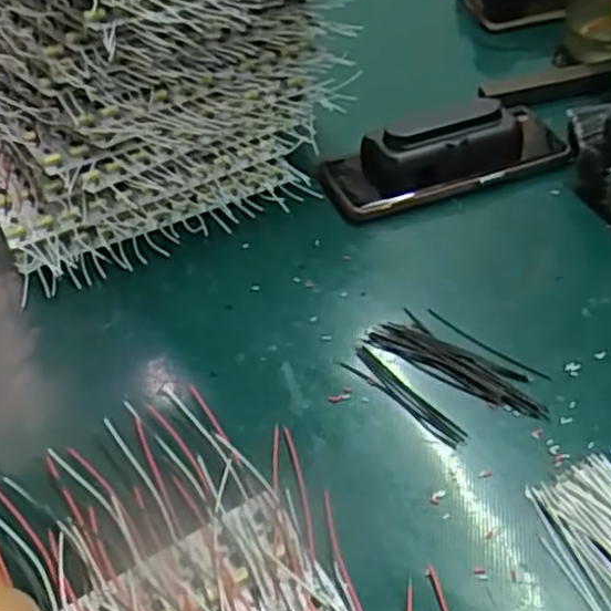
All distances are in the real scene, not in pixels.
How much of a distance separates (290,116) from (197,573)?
0.331 meters

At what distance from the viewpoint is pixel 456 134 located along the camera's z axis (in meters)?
0.493

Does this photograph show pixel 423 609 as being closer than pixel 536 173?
Yes

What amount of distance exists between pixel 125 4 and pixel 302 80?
0.138 m

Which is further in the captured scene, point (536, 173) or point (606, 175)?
point (536, 173)

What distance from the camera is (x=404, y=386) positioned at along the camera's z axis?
37.1 centimetres

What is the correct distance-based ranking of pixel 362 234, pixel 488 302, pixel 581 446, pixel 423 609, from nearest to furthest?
pixel 423 609, pixel 581 446, pixel 488 302, pixel 362 234

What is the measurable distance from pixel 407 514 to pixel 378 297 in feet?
0.487

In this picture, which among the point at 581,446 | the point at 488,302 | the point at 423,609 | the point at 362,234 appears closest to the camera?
the point at 423,609

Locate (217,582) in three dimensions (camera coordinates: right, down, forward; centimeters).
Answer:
(-3.6, 11.4, 29.7)

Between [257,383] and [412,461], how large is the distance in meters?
0.096

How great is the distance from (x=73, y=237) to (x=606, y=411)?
341 millimetres

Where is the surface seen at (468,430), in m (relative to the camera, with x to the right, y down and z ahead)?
(0.078, 0.060, 0.347)

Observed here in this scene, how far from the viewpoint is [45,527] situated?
12.77 inches

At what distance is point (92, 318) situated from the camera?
0.441 meters

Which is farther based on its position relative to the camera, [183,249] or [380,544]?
[183,249]

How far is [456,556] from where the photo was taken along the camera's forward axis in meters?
0.295

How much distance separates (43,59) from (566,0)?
17.30 inches

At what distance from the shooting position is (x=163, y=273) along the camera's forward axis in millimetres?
465

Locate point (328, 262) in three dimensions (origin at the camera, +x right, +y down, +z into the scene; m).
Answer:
(0.014, -0.026, 0.458)

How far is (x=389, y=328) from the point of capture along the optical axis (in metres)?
0.406

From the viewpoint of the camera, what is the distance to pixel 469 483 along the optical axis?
1.060ft

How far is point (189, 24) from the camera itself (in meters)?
0.465
